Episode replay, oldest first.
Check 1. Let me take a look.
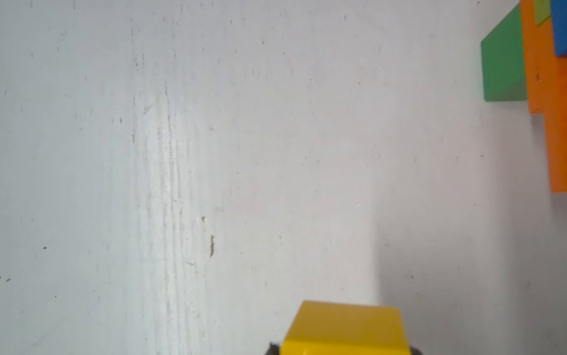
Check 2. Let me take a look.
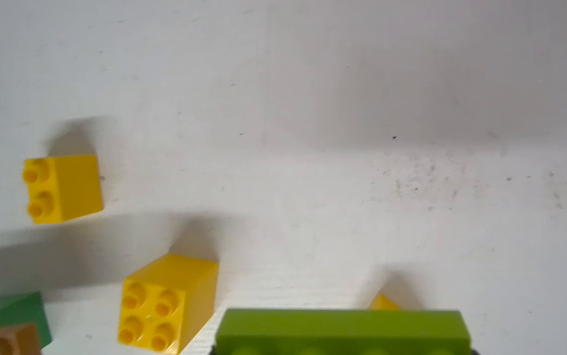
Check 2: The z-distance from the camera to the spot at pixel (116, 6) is 21.2 centimeters.
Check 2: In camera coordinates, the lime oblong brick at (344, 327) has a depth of 8.0 centimeters.
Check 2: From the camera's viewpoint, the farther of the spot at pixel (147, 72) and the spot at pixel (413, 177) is the spot at pixel (147, 72).
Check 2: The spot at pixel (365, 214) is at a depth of 19.1 centimeters.
